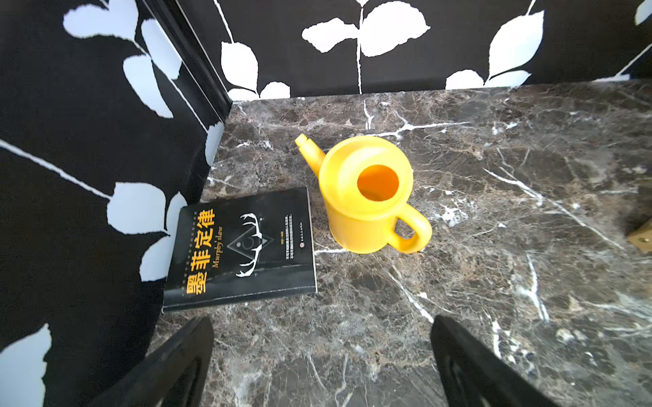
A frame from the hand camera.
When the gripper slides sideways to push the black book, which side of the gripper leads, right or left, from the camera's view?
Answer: left
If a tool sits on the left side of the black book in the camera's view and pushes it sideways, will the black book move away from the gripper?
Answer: no
